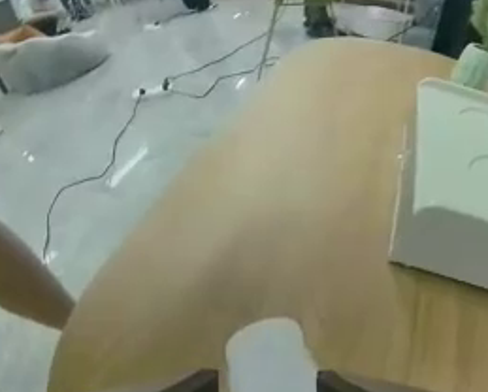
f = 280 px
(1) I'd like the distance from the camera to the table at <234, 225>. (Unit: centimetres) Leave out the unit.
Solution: 29
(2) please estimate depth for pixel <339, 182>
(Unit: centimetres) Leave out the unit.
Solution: 32
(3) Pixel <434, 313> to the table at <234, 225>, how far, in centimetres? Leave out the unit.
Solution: 21
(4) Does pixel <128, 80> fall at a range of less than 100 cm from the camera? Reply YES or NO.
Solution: NO.
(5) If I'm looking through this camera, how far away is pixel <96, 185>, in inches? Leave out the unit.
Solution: 44
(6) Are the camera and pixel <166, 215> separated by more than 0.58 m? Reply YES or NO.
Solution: NO.
